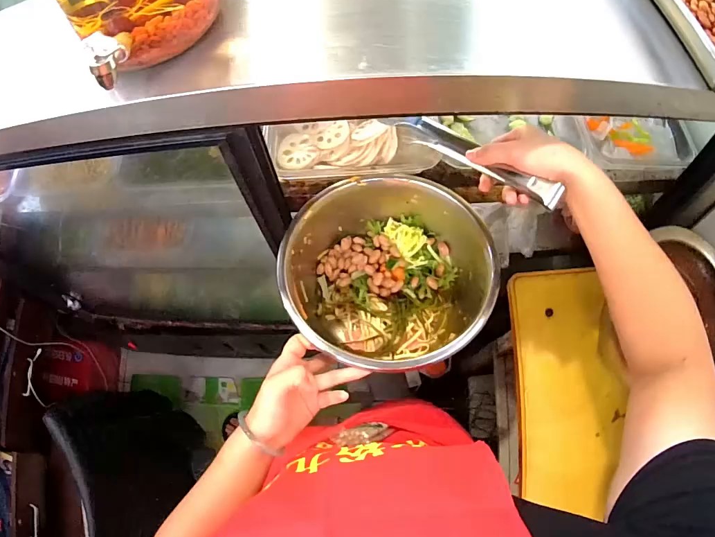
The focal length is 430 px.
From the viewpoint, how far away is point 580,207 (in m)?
0.348

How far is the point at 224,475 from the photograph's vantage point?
366mm

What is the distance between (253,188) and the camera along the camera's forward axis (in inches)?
17.61

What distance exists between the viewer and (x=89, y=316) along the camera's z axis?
106.8 centimetres

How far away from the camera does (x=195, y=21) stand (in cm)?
29.2

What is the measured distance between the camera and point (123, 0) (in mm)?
311

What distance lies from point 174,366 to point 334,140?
1171 mm

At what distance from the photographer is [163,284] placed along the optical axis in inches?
39.56

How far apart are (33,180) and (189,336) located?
2.368ft

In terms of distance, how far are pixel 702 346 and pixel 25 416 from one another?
4.106 feet

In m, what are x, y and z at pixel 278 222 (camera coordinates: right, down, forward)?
(-0.098, -0.056, 0.519)

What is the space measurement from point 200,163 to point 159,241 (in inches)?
12.47

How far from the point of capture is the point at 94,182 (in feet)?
1.900

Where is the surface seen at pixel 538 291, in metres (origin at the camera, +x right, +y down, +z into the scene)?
(0.319, 0.049, 0.701)

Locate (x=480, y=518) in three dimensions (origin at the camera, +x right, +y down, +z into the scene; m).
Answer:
(0.089, 0.180, 0.255)

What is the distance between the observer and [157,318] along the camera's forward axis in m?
1.140
